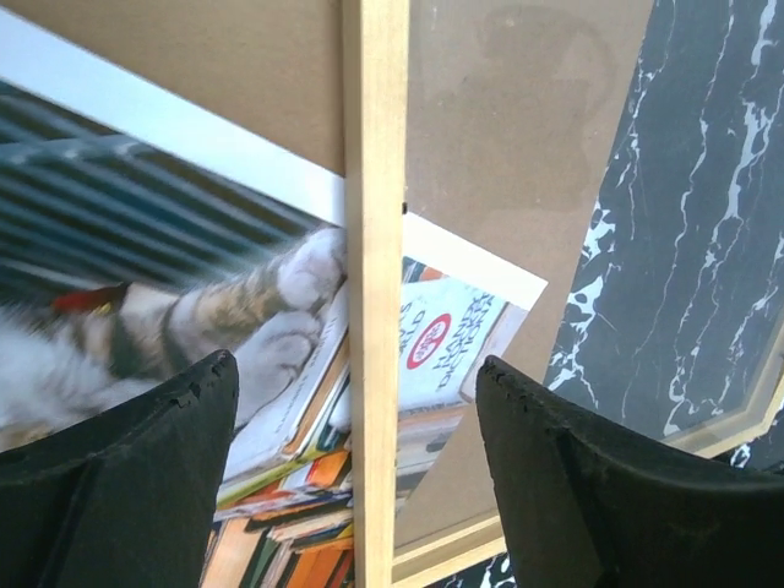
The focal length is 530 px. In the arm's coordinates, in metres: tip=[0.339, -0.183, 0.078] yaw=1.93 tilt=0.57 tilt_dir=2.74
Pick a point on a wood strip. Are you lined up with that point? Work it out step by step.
Wood strip: pixel (375, 25)
Going straight down, the gripper lands at: (294, 283)
Offset right in the picture ≈ 0.027 m
Offset up in the picture ≈ 0.085 m
Picture right, in the arm's axes = (cos(yaw), sin(yaw)) = (cos(1.93), sin(1.93)) = (-0.352, 0.936)
Picture up, in the arm's axes = (-sin(yaw), cos(yaw)) = (-0.936, -0.352)
Move = offset right · picture right + offset up · picture up = 0.027 · (-0.352, 0.936) + 0.085 · (-0.936, -0.352) = (-0.089, -0.005) m
Target = tip + move = (0.339, -0.183) + (-0.089, -0.005) = (0.250, -0.188) m
Distance to move = √((-0.089)² + (-0.005)²) = 0.089 m
Lined up (within 0.02 m)? 0.089 ≥ 0.02, so no
